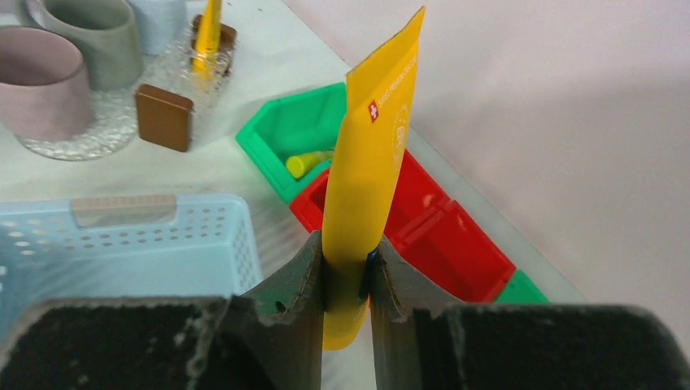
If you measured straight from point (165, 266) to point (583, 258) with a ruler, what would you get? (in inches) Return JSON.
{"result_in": 24.7}

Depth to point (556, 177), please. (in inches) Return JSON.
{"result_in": 22.0}

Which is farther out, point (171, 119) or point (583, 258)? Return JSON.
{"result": "point (583, 258)"}

